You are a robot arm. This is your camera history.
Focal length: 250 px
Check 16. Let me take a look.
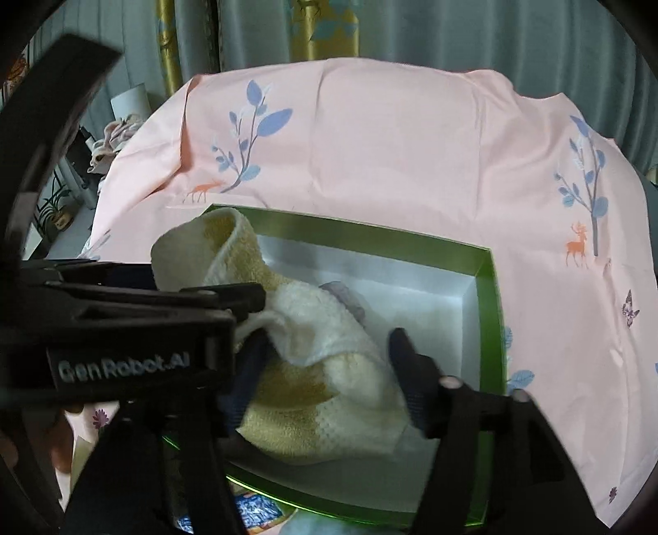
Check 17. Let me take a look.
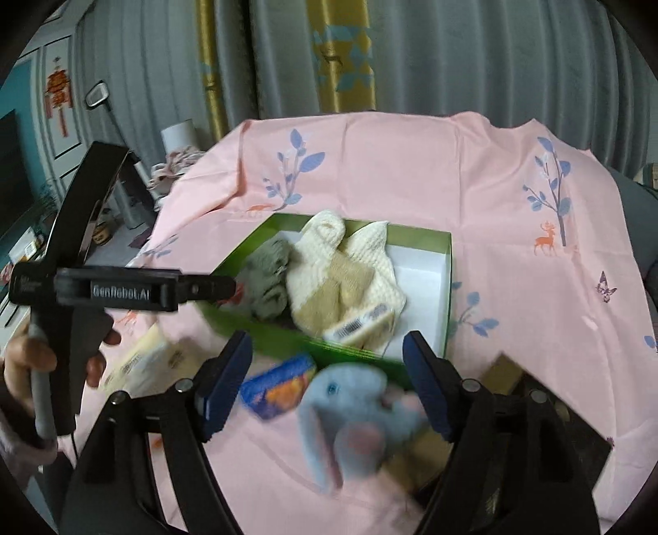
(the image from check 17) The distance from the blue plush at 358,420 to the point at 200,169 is 27.4 inches.
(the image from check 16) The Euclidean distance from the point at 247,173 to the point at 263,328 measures 14.7 inches.
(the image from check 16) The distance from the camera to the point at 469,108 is 10.9 inches.
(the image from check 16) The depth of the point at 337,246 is 9.2 inches.
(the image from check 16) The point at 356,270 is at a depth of 9.8 inches.
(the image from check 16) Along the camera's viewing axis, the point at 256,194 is 14.6 inches out.
